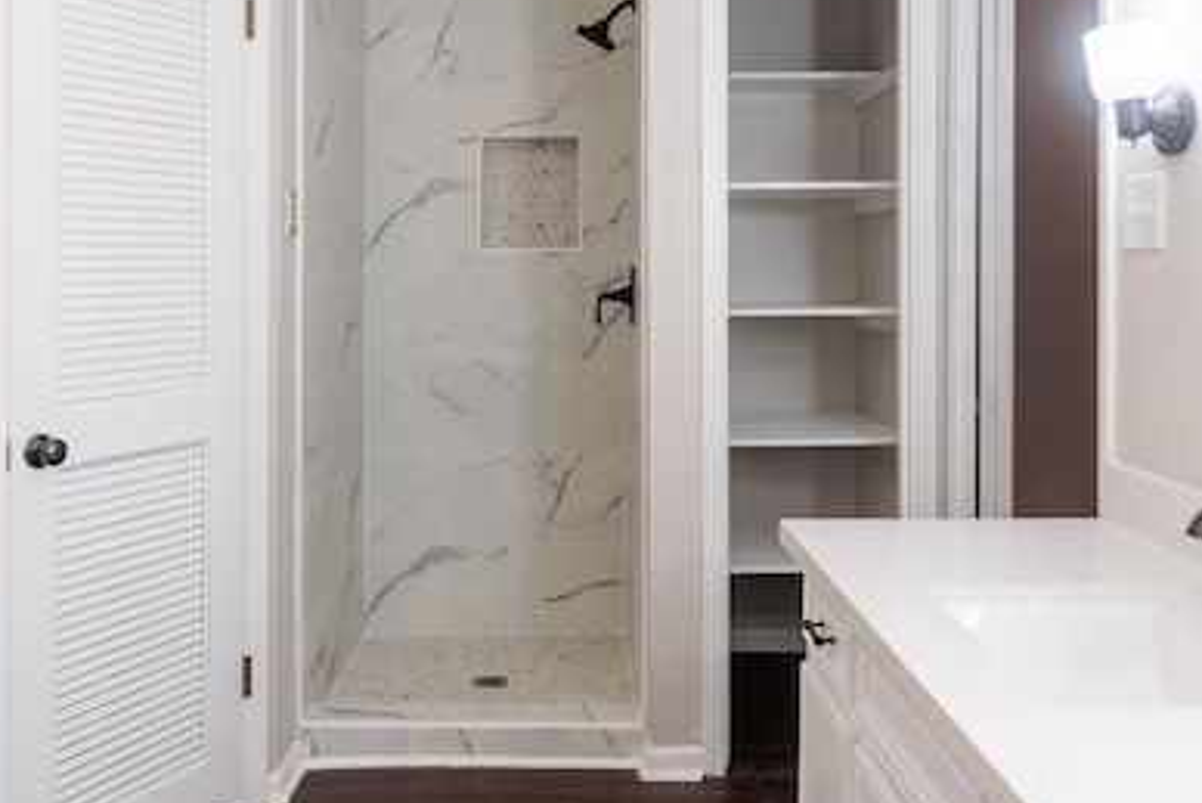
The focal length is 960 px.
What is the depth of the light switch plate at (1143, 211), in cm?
162.3
